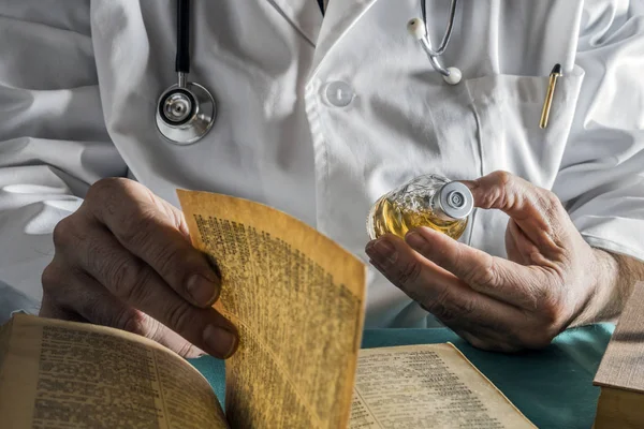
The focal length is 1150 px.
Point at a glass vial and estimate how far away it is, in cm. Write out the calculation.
Location: (422, 208)
Edge pixels: (367, 218), (473, 198)
Size in the image = √((473 − 367)² + (218 − 198)²) = 108 px
Real size ≈ 6.0 cm
Distance from the camera = focal length × real size ÷ size in the image = 1150 × 6.0 ÷ 108 = 63.9 cm
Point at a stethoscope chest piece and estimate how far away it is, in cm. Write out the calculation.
Location: (186, 113)
Edge pixels: (166, 138), (204, 88)
Size in the image = √((204 − 166)² + (138 − 88)²) = 63 px
Real size ≈ 4.2 cm
Distance from the camera = focal length × real size ÷ size in the image = 1150 × 4.2 ÷ 63 = 76.7 cm
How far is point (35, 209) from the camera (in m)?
0.772
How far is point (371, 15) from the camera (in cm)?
80.0
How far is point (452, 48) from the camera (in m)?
0.810
